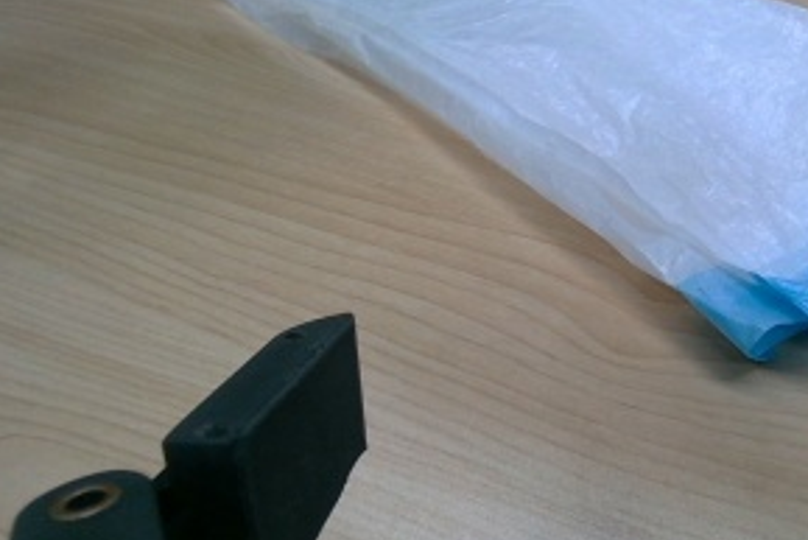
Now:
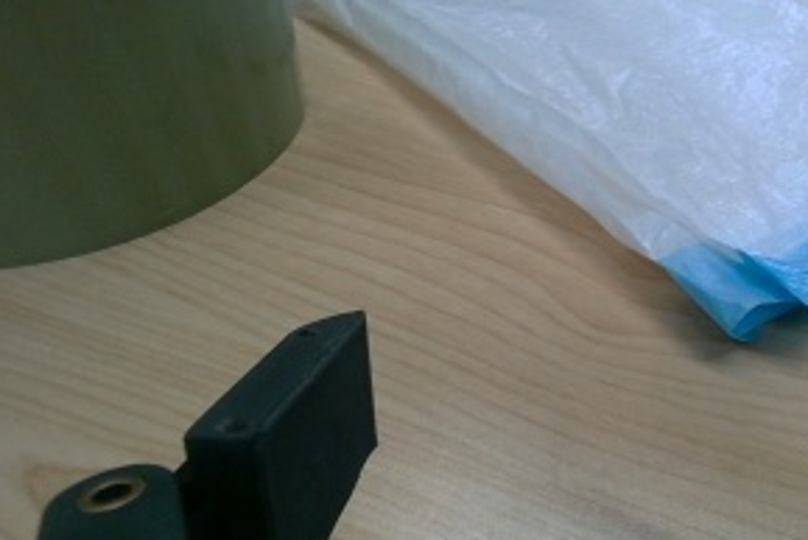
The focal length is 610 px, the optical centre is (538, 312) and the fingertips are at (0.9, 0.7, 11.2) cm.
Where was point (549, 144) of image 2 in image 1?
[565, 173]
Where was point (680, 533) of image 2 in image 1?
out of view
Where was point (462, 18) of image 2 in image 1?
[476, 52]
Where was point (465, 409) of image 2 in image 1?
[494, 435]
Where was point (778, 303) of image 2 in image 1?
[793, 323]
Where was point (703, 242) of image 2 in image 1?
[717, 265]
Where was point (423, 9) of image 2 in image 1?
[438, 45]
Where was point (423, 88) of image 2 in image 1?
[440, 121]
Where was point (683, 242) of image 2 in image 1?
[698, 266]
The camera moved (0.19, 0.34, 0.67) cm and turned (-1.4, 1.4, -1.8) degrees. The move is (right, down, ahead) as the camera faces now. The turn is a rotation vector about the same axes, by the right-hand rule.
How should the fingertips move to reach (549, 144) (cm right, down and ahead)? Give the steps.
Match in image 1: (565, 173)
Lens distortion: small
Corrected for the turn = (565, 173) rotated by (1.4, -1.4, 1.8) degrees = (555, 158)
Disparity in y = 158 − 144 = 14 px
Pixels from centre = 158 − 312 = -154 px
Depth = (focal length × move down − pixels from centre × move ahead) ÷ disparity = (610 × 0.34 − (-154) × 0.67) ÷ 14 = (207.4 − (-103.18)) ÷ 14 = 310.58 ÷ 14 = 22.2 cm
Right of the camera = (x − centre x) × depth ÷ focal length = (549 − 538) × 22.2 ÷ 610 = 0.4 cm
Down from the camera = (y − centre y) × depth ÷ focal length = (144 − 312) × 22.2 ÷ 610 = -6.1 cm
Offset = (right, down, depth) − fingertips = (0.4, -6.1, 22.2) − (0.9, 0.7, 11.2) = (-0.5, -6.8, 11.0) cm
Between the fingers? no
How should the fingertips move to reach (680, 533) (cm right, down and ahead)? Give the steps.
Match in image 1: out of view, so can't triangulate
Estimated depth ≈ 12.8 cm
Right of the camera = (x − centre x) × depth ÷ focal length = (680 − 538) × 12.8 ÷ 610 = 3.0 cm
Down from the camera = (y − centre y) × depth ÷ focal length = (533 − 312) × 12.8 ÷ 610 = 4.6 cm
Offset = (right, down, depth) − fingertips = (3.0, 4.6, 12.8) − (0.9, 0.7, 11.2) = (2.1, 3.9, 1.6) cm
Between the fingers? no
